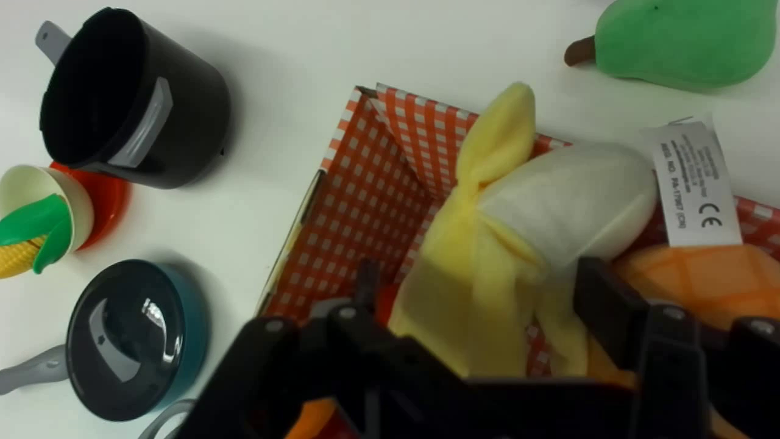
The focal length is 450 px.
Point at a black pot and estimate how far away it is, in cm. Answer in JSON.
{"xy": [198, 115], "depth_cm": 31.2}
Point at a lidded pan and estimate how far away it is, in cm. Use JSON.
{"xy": [137, 342], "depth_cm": 31.8}
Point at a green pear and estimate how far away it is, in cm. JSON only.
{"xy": [682, 42], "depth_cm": 23.1}
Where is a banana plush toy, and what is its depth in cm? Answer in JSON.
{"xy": [448, 250], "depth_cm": 17.4}
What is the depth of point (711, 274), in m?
0.15
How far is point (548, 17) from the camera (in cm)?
30.4
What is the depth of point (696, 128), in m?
0.17
